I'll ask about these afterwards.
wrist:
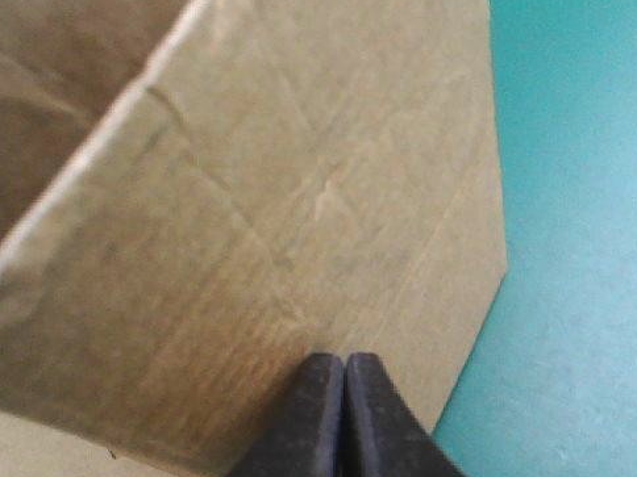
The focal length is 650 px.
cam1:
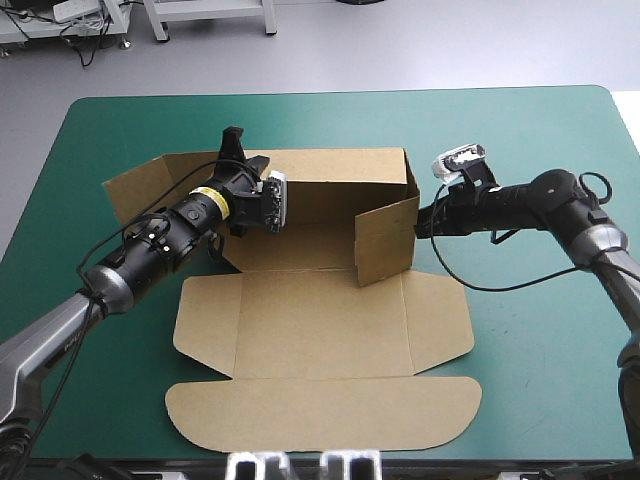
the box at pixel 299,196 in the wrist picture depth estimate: 3.8 inches.
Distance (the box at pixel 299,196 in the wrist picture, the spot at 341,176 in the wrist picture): 0.4 inches.
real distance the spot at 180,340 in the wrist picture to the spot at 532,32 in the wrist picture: 8.7 inches.
